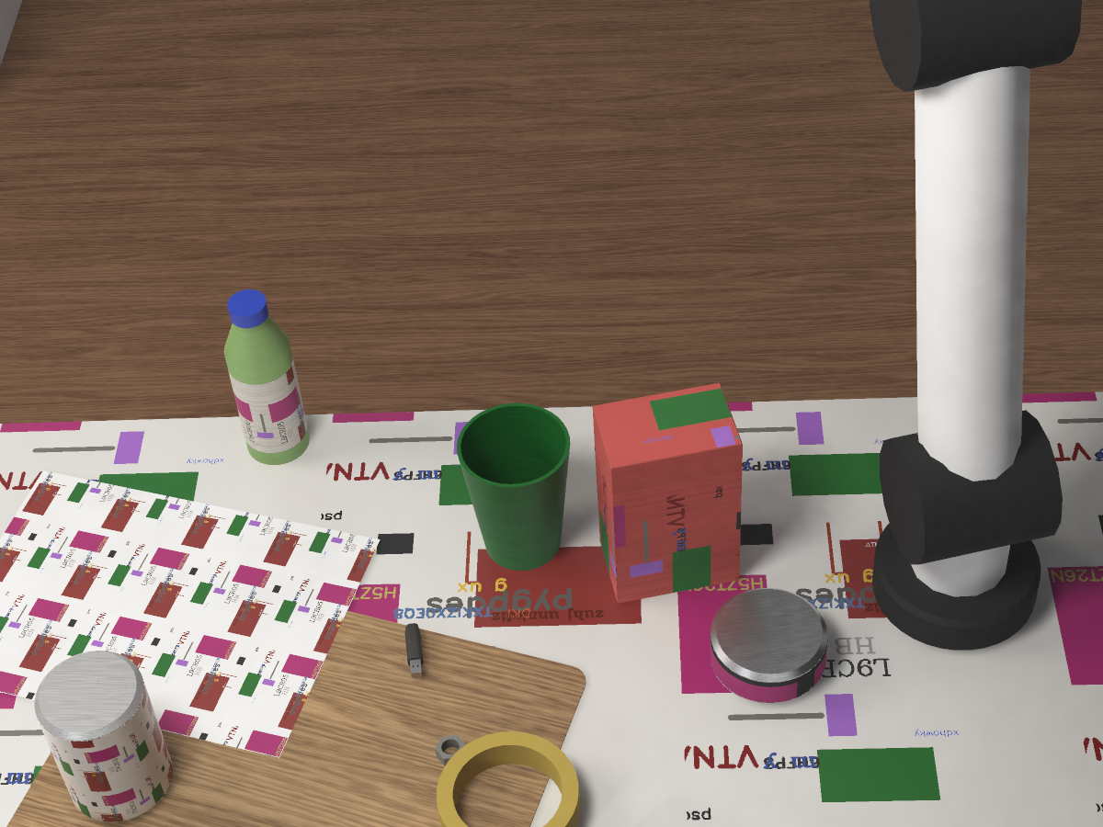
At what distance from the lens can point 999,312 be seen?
1295 millimetres

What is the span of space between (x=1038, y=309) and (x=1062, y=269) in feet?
0.282

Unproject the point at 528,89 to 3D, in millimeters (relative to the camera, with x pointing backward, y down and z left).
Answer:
(-2967, -487, 34)

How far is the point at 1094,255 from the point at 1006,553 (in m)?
1.319

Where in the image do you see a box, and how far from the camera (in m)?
(668, 492), 1.419 m

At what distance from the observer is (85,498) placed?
5.255 feet

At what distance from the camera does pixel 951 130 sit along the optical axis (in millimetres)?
1227

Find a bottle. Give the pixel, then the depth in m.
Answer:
[264, 381], 1.548 m

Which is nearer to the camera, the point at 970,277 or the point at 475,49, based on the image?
the point at 970,277

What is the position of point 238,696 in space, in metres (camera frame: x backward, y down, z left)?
(-1.459, 0.209, 0.232)

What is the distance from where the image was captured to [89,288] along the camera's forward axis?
106.87 inches

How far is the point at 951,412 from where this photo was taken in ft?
4.392

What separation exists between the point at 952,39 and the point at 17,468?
863mm

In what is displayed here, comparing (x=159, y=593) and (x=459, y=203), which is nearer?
(x=159, y=593)

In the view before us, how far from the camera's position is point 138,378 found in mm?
2589

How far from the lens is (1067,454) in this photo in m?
1.581

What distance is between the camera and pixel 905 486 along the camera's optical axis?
1.386 metres

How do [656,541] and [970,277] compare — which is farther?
[656,541]

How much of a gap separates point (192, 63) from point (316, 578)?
1.707 metres
